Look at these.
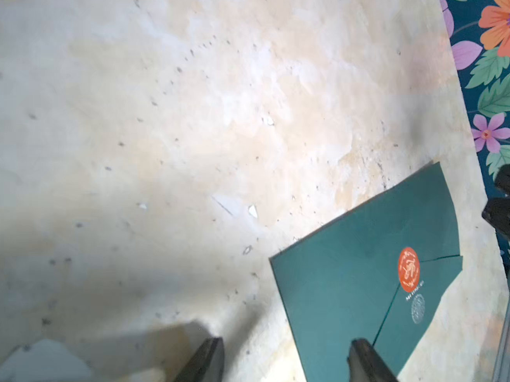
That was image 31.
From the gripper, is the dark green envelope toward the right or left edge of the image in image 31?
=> right
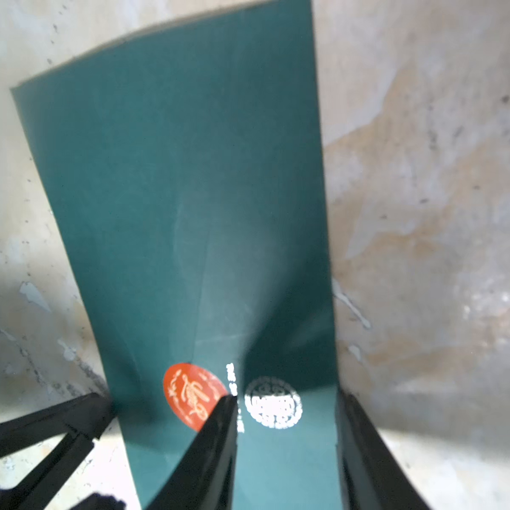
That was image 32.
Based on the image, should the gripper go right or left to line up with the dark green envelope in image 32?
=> left
